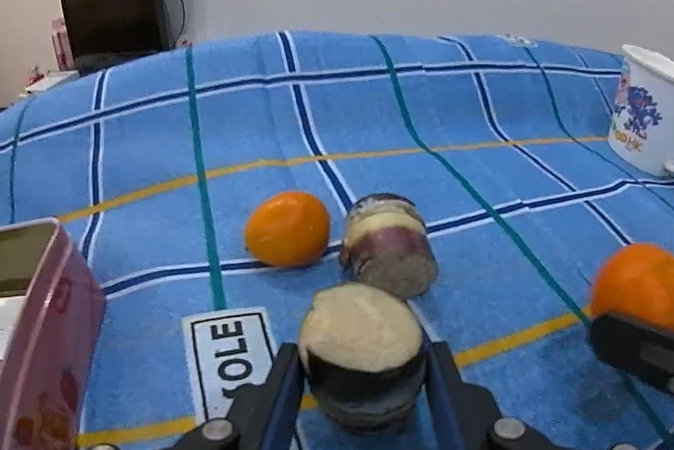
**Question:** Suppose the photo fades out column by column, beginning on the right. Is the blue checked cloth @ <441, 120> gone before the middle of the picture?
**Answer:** Yes

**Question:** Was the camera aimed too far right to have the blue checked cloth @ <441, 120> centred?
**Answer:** No

